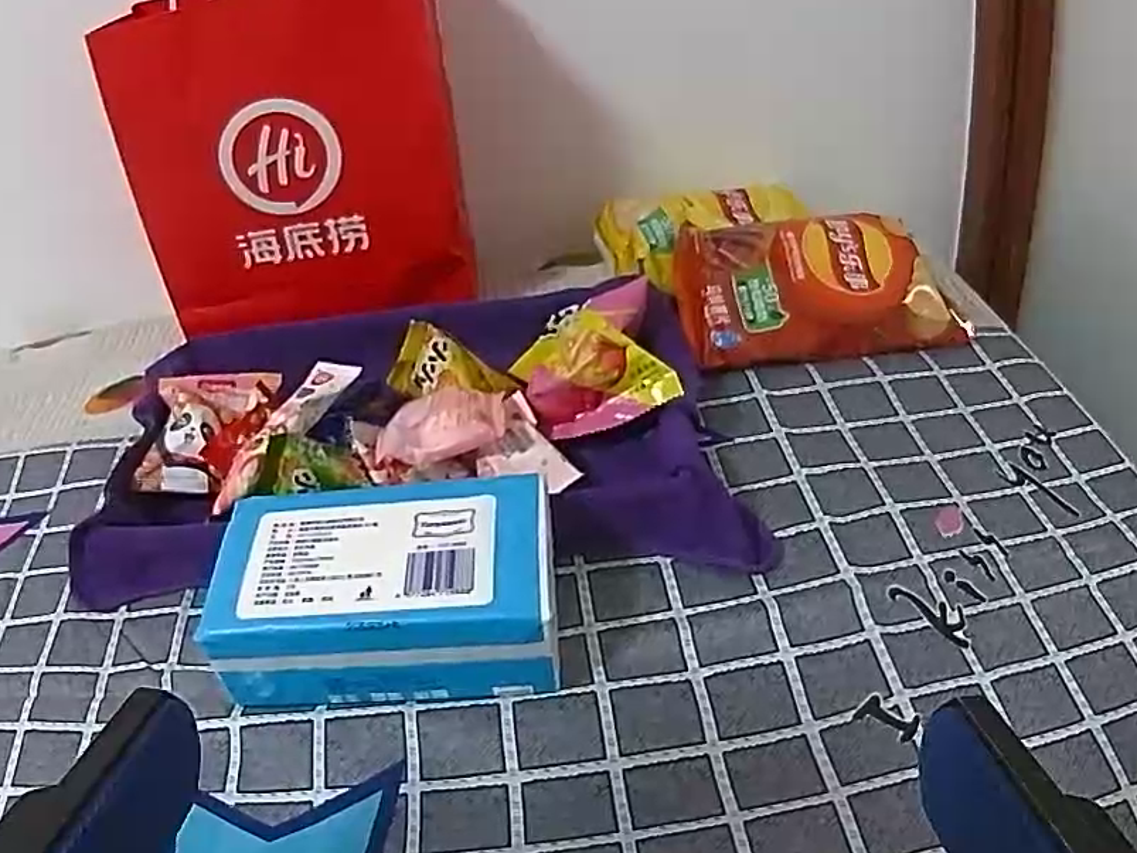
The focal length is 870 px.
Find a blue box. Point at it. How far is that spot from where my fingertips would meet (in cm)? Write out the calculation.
Where the fingertips would meet: pixel (569, 692), depth ~ 12.9 cm
Blue box: pixel (398, 590), depth ~ 36.0 cm
Ahead = object depth - fingertip depth = 36.0 - 12.9 = 23.1 cm
Right of the fingertips ~ -7.0 cm
Down from the fingertips ~ 2.2 cm
Total distance = sqrt(ahead**2 + right**2 + down**2) = sqrt(23.1**2 + (-7.0)**2 + 2.2**2) = 24.2 cm
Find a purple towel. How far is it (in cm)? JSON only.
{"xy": [650, 493], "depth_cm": 42.8}
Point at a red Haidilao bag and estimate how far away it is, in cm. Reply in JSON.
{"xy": [279, 111], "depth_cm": 51.2}
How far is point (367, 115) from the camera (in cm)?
52.2
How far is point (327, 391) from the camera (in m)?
0.483
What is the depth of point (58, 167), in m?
0.618
